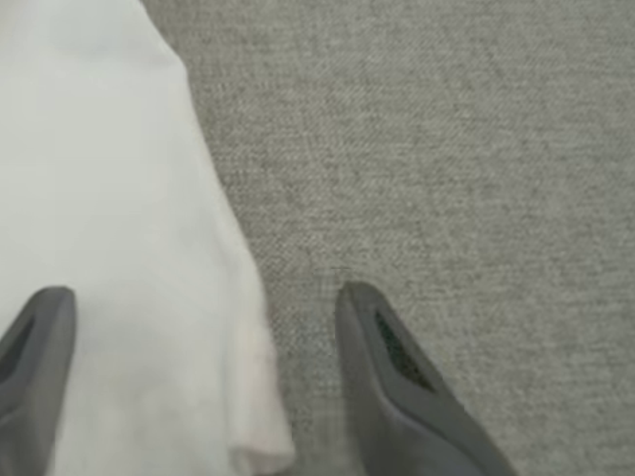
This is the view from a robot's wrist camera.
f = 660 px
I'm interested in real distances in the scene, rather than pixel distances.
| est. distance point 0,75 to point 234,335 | 6.6 cm |
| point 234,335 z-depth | 9.6 cm |
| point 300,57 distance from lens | 13.3 cm |
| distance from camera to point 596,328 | 10.9 cm |
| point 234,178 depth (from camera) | 11.4 cm |
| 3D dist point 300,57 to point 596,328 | 7.2 cm |
